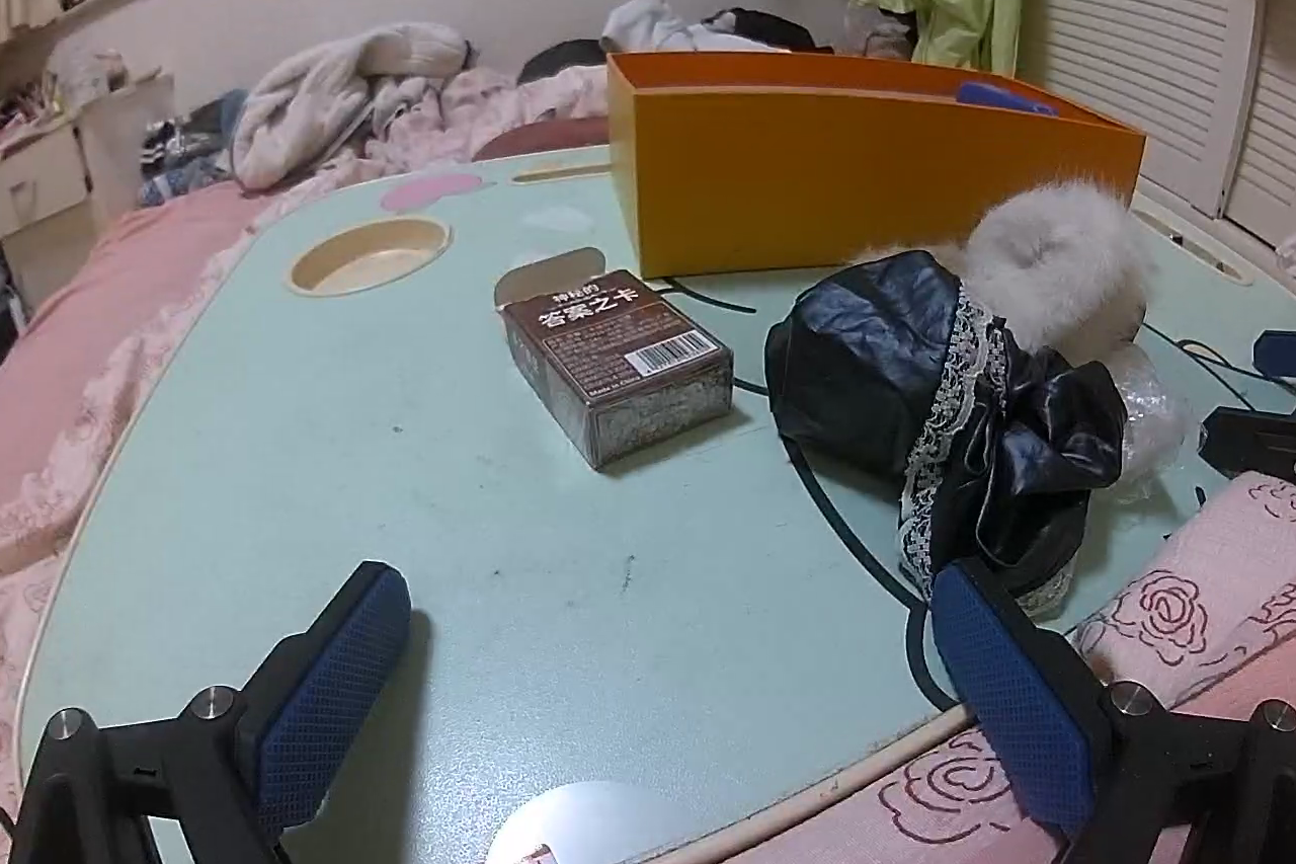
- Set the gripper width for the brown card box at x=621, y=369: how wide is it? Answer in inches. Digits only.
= 1.8
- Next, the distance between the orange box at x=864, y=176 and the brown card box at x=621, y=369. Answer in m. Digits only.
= 0.122
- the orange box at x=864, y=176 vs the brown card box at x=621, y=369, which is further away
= orange box
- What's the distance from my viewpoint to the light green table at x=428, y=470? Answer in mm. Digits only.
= 146
